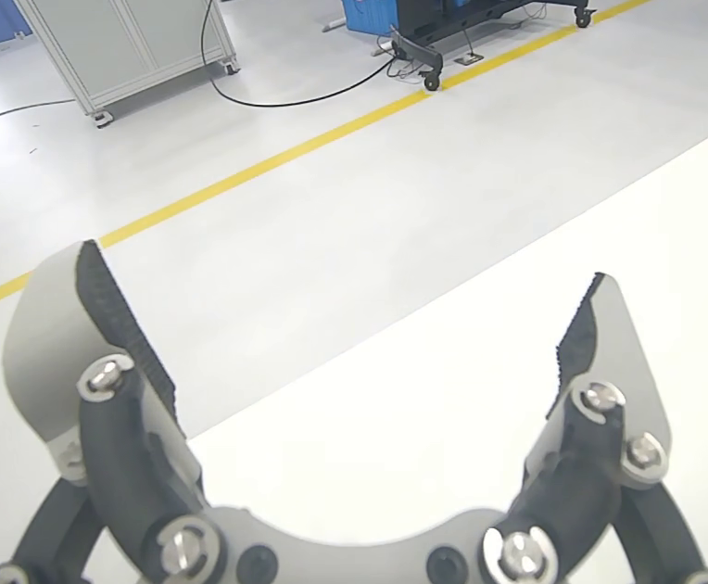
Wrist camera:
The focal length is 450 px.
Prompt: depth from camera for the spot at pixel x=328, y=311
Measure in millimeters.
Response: Around 1240 mm.

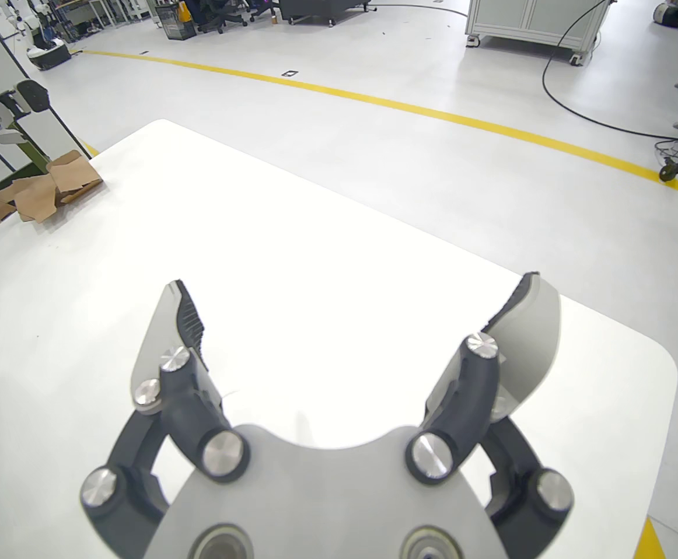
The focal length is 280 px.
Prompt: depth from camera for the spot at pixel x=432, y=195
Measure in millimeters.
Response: Around 1250 mm.

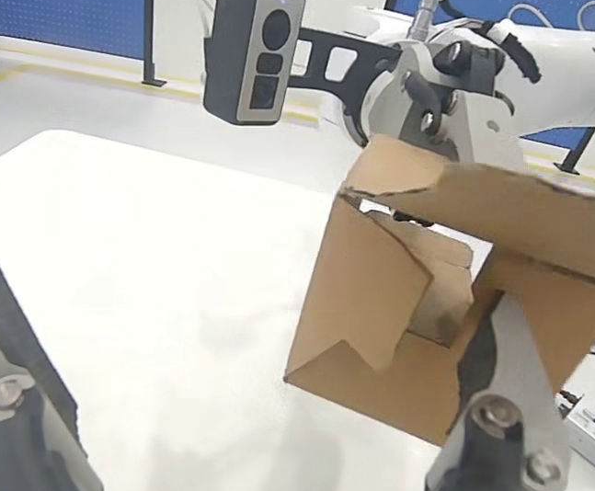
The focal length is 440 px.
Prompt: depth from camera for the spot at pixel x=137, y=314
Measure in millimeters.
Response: Around 360 mm.

